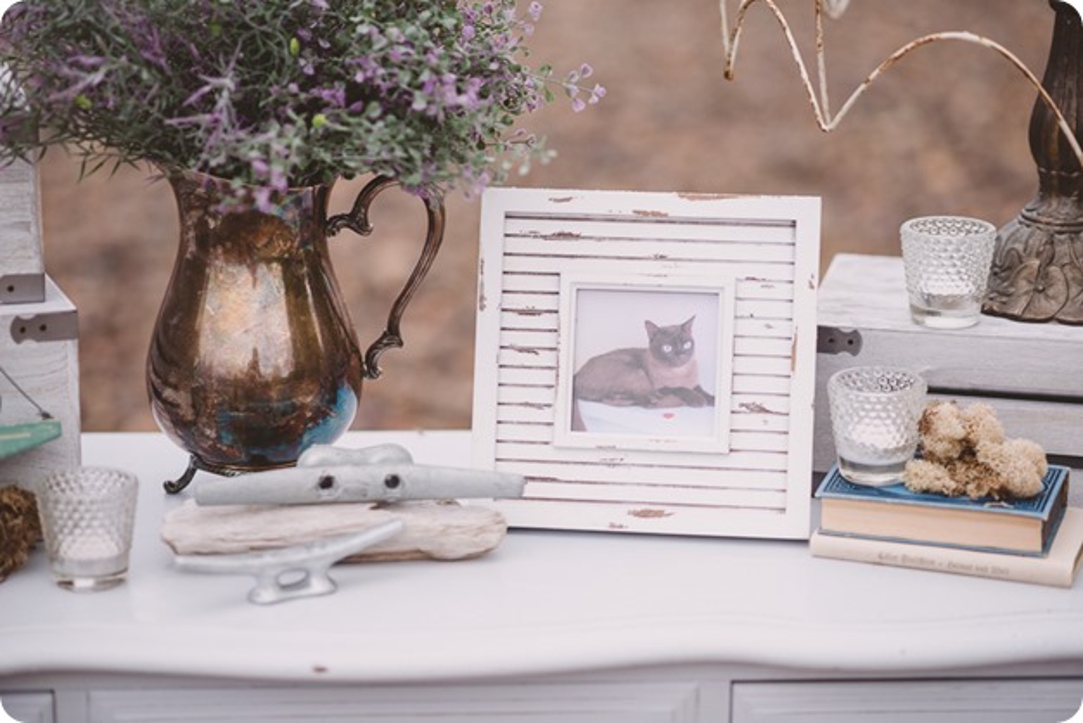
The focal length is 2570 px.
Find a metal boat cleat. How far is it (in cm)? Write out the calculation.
Position in the image: (291, 564)
Edges: (179, 568), (402, 530)
Size in the image = sqrt((402 - 179)^2 + (568 - 530)^2) = 226 px
True size ≈ 15.5 cm
Distance from the camera = focal length * true size / size in the image = 2570 * 15.5 / 226 = 176.3 cm
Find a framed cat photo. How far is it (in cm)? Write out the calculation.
Position in the image: (649, 358)
Edges: (514, 189), (794, 538)
Size in the image = sqrt((794 - 514)^2 + (538 - 189)^2) = 447 px
True size ≈ 32.9 cm
Distance from the camera = focal length * true size / size in the image = 2570 * 32.9 / 447 = 189.2 cm
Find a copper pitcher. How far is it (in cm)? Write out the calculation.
Position in the image: (262, 326)
Edges: (175, 492), (310, 187)
Size in the image = sqrt((310 - 175)^2 + (492 - 187)^2) = 334 px
True size ≈ 24.2 cm
Distance from the camera = focal length * true size / size in the image = 2570 * 24.2 / 334 = 186.2 cm
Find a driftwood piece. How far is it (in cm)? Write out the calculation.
Position in the image: (334, 521)
Edges: (161, 528), (504, 531)
Size in the image = sqrt((504 - 161)^2 + (531 - 528)^2) = 343 px
True size ≈ 24.1 cm
Distance from the camera = focal length * true size / size in the image = 2570 * 24.1 / 343 = 180.6 cm
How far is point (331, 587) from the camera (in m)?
1.783
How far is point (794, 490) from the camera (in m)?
1.879
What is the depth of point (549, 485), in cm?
189.0
